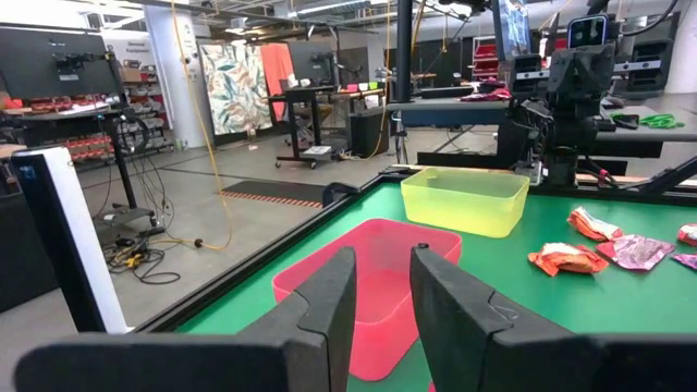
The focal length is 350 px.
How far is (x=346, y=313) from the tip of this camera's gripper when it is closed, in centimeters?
3.3

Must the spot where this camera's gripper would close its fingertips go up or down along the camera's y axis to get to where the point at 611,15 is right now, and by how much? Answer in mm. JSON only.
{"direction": "up", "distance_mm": 269}

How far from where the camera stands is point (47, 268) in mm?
2135

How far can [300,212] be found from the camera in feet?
10.266

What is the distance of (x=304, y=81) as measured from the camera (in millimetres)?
4337

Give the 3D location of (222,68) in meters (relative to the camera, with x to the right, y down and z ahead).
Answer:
(-2.109, -2.150, 5.737)

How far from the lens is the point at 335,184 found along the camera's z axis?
73.7 centimetres

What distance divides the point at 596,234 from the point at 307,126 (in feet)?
15.312

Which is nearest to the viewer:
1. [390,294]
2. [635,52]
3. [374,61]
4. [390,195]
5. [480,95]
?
[390,294]

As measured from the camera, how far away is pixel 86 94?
2563 mm

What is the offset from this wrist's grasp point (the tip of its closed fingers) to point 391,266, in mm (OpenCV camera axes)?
(40, 66, 340)

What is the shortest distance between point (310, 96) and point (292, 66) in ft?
1.329

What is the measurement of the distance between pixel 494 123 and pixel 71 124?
2.905 metres

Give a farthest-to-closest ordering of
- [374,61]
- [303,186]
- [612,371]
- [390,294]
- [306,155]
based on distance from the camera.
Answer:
1. [374,61]
2. [306,155]
3. [303,186]
4. [390,294]
5. [612,371]

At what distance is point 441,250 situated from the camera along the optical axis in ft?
1.333

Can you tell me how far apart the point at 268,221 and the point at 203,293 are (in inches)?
103.59

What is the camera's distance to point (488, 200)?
0.506 m

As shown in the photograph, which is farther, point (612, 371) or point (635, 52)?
point (635, 52)

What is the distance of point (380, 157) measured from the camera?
184.32 inches

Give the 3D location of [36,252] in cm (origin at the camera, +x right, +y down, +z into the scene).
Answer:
(-187.7, 31.2, 207.8)

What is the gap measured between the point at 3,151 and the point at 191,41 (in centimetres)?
408.4

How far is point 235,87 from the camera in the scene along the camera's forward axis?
591.8 cm

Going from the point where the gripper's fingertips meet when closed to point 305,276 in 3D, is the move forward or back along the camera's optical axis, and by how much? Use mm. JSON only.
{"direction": "forward", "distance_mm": 254}

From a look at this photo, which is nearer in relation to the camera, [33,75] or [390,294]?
[390,294]

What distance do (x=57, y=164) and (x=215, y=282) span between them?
4.045 ft

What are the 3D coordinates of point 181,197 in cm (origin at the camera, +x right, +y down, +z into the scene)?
(-185.4, -2.2, 382.4)

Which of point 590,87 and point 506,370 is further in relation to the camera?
point 590,87
